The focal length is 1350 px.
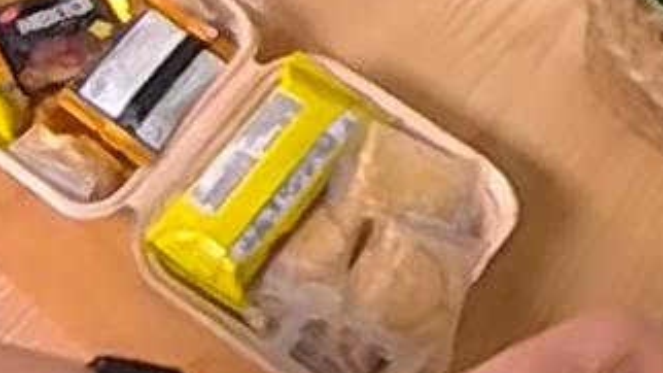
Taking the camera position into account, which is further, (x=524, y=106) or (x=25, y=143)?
(x=524, y=106)

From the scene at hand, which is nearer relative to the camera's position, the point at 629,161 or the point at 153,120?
the point at 153,120

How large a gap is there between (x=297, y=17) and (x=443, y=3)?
3.26 inches

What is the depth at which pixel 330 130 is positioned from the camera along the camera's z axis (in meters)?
0.652

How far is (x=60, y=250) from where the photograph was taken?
0.691 meters

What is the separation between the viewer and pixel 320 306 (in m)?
0.634

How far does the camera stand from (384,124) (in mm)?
666

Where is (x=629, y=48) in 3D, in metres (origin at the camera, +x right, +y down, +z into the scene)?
(0.145, -0.067, 0.668)

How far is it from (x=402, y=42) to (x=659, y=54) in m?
0.161

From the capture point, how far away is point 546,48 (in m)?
0.761

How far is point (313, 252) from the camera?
0.639m

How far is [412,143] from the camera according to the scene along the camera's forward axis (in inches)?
26.25

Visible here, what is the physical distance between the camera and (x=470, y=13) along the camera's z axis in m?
0.763

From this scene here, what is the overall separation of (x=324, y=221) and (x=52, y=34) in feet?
0.545

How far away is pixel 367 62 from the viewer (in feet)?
2.506

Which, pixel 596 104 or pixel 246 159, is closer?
pixel 246 159

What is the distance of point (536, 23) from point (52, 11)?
0.270 metres

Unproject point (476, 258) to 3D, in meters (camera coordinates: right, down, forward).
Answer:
(0.069, 0.034, 0.652)

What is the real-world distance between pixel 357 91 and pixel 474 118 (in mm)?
92

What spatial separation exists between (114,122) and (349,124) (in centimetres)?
11.4

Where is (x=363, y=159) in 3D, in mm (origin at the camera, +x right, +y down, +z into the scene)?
(15, -13, 656)
